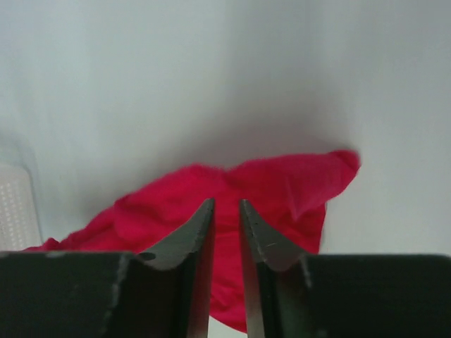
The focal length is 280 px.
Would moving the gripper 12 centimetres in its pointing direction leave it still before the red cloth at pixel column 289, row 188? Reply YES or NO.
NO
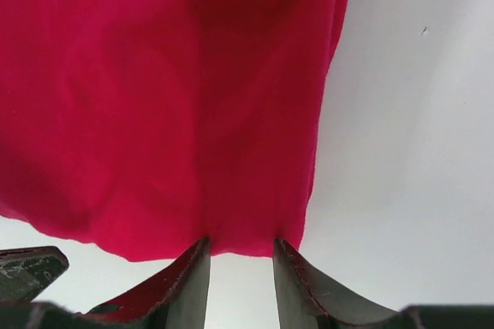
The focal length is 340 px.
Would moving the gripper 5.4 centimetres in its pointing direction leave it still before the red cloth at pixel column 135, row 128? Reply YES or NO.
NO
